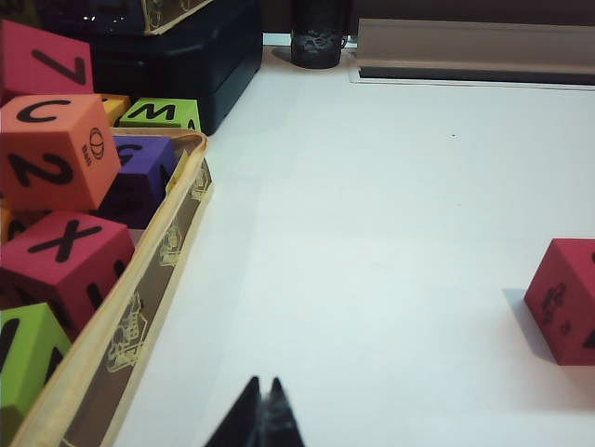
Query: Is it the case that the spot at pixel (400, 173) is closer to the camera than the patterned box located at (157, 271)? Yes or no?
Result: No.
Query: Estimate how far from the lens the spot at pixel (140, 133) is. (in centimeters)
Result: Approximately 34.4 centimeters.
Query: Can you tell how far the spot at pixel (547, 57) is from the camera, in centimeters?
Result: Approximately 64.8 centimeters.
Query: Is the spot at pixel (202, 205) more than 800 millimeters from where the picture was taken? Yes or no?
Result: No.
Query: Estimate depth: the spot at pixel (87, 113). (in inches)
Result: Approximately 9.5 inches.
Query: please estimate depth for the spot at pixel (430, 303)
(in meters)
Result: Approximately 0.270 meters.
